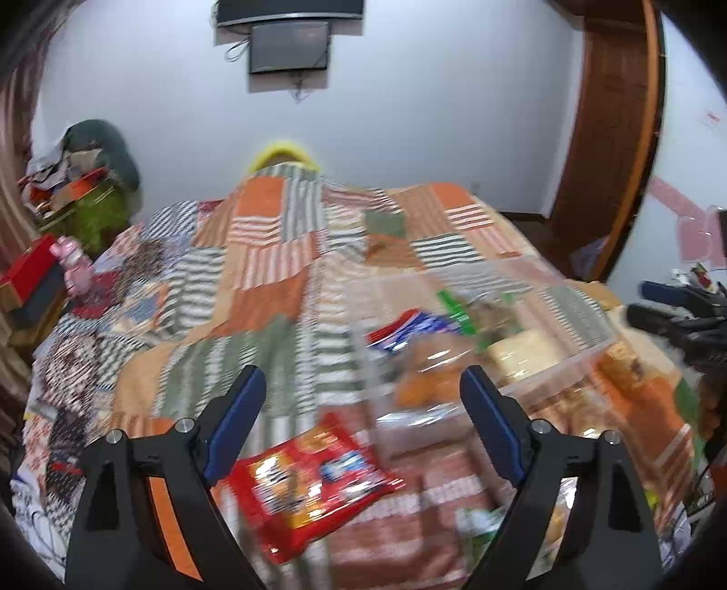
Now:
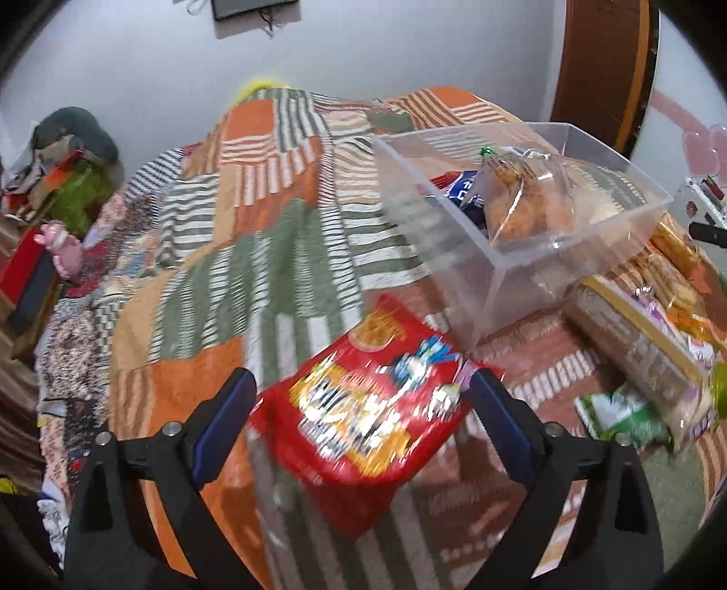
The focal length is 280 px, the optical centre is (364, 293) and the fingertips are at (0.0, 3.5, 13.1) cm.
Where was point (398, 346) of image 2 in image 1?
[328, 453]
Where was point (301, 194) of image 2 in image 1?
[287, 307]
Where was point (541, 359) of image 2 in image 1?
[439, 477]
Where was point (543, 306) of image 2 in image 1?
[449, 438]
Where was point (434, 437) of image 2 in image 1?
[341, 513]
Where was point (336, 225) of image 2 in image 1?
[308, 342]
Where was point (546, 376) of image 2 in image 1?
[440, 489]
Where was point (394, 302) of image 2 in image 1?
[335, 419]
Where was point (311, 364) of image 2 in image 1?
[268, 452]
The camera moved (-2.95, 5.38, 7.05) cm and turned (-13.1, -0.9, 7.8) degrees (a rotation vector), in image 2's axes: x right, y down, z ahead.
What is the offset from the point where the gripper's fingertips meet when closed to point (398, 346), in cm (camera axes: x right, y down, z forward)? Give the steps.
In image 1: (328, 453)
Lens distortion: large, but it has little effect on this depth
With the camera's turn undone = (328, 453) rotated by (13.1, 0.9, -7.8) degrees = (351, 379)
Shift in x = 351 − 398 = -47 px
Pixels from centre = 351 − 364 = -13 px
Depth = (focal length × move right − pixels from centre × move ahead) / shift = (280 × (-2.95) − (-13) × 7.05) / (-47) = (-826 − (-91.65)) / (-47) = -734.35 / (-47) = 15.6 cm
Right of the camera = (x − centre x) × depth / focal length = (398 − 364) × 15.6 / 280 = 1.9 cm
Down from the camera = (y − centre y) × depth / focal length = (346 − 293) × 15.6 / 280 = 3.0 cm
From the fingertips = (right, down, depth) − fingertips = (1.9, 3.0, 15.6) − (0.0, 3.5, 13.1) = (1.9, -0.5, 2.5) cm
Would closing now pinch that exact spot? no
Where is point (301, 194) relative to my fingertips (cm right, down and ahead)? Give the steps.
In image 1: (287, 307)
Lens distortion: too large to triangulate
Depth ≈ 25.8 cm
Right of the camera ≈ -6.2 cm
Down from the camera ≈ -9.7 cm
From the fingertips = (right, down, depth) − fingertips = (-6.2, -9.7, 25.8) − (0.0, 3.5, 13.1) = (-6.2, -13.2, 12.7) cm
Would closing now pinch that exact spot? no
